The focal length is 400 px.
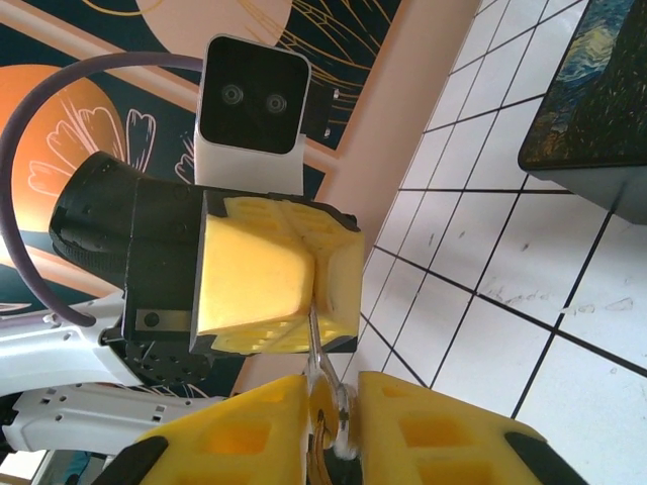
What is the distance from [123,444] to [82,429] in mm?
39

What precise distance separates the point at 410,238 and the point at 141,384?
1.208ft

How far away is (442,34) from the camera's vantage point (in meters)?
0.69

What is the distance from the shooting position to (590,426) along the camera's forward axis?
220 millimetres

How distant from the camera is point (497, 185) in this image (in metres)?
0.39

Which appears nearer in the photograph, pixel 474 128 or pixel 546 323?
pixel 546 323

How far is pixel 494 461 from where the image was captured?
56mm

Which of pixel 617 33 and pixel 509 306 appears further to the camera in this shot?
pixel 509 306

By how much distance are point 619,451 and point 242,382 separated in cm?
63.0

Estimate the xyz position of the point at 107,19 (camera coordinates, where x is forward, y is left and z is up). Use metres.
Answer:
(0.617, 0.336, 0.355)

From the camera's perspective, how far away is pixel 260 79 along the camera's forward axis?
0.16 metres

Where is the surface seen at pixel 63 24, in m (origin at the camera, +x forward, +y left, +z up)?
(0.608, 0.399, 0.341)

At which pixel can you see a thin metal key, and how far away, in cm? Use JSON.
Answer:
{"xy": [314, 345], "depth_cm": 9.4}

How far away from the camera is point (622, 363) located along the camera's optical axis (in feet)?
0.71

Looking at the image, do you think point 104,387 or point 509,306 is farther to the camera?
point 104,387

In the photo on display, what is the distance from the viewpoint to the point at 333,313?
0.10 m

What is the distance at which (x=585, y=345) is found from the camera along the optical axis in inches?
9.48

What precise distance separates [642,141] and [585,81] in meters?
0.06
